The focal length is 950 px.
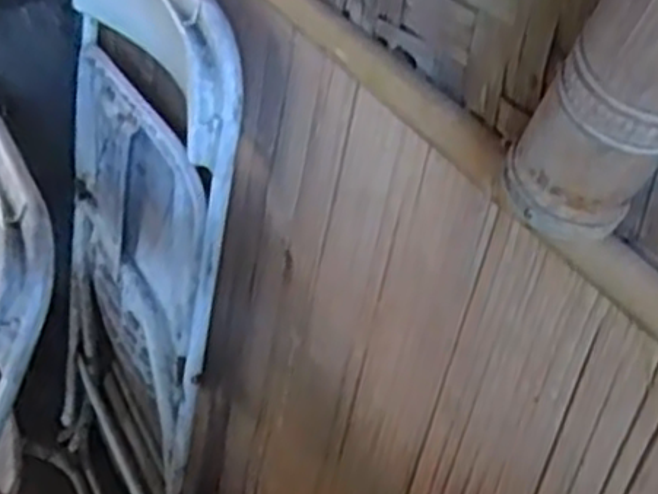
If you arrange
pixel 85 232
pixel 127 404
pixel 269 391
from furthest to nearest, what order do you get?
1. pixel 127 404
2. pixel 85 232
3. pixel 269 391

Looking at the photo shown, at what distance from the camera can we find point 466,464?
76.9 centimetres

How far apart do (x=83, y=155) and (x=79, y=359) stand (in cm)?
40.6

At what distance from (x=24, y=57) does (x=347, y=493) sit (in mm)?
756

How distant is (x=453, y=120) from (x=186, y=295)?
0.490 meters

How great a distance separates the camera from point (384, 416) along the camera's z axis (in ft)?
2.834

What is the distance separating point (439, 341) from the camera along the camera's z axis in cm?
78.1

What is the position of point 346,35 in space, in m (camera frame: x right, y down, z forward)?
(0.015, -0.184, 0.815)

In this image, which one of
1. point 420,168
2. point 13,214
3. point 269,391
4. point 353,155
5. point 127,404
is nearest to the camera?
point 420,168

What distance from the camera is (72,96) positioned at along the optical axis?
1307 mm

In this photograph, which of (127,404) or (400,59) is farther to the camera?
(127,404)

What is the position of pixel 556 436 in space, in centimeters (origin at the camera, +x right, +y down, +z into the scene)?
(16.5, 13.7, 68.0)

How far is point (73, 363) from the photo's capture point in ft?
5.166

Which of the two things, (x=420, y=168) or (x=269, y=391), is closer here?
(x=420, y=168)

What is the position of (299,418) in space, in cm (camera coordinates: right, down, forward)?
(-3.0, 18.1, 100.8)

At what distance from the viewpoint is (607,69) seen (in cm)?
46.4

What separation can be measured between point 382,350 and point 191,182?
310 mm

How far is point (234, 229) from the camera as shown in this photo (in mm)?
1078

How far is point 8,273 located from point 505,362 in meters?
0.499

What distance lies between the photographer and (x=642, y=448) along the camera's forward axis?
0.609 m

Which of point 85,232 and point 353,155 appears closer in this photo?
point 353,155

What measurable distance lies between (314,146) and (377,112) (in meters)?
0.118

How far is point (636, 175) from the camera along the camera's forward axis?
51.8 cm
